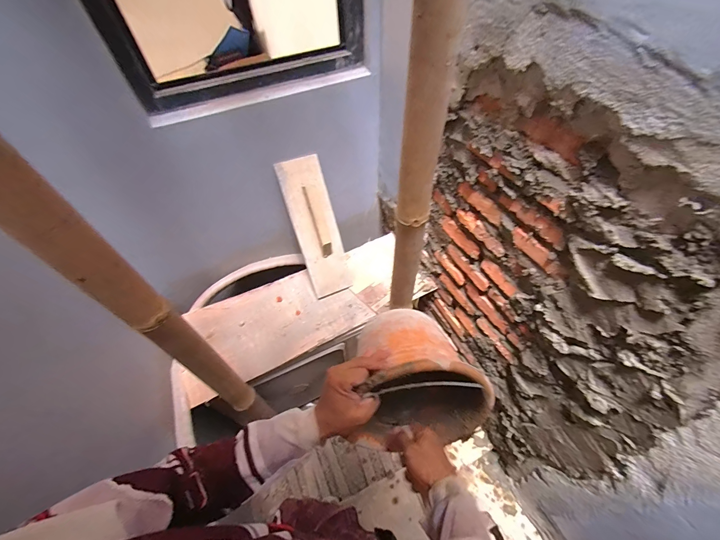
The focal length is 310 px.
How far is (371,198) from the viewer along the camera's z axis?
1267mm

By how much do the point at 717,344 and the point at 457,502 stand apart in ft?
1.397

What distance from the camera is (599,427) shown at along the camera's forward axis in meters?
0.674

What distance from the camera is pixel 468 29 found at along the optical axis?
0.597 meters

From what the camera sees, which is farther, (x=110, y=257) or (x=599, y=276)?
(x=599, y=276)

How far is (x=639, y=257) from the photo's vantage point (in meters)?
0.483

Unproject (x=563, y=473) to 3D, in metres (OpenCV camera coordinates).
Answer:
(0.551, 0.551, 0.833)

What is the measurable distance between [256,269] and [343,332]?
436 mm

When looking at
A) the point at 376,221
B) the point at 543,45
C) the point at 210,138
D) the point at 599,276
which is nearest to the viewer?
the point at 543,45

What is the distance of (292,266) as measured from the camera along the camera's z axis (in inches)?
48.76

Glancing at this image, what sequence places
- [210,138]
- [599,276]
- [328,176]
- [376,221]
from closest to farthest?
[599,276] → [210,138] → [328,176] → [376,221]

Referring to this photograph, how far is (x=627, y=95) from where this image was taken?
16.39 inches

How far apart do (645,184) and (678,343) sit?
0.254m

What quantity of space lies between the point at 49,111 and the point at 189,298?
78.4cm

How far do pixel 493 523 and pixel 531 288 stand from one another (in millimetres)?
941

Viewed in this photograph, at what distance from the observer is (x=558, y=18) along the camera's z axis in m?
0.455

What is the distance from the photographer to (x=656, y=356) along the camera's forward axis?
0.514 meters

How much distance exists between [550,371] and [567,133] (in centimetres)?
56.0

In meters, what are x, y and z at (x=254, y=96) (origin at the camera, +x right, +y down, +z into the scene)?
(-0.299, -0.493, 0.873)

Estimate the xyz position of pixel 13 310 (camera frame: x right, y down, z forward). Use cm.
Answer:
(-47.9, 5.6, 42.6)

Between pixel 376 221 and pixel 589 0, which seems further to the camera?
pixel 376 221

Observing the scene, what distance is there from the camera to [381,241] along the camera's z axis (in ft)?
4.247
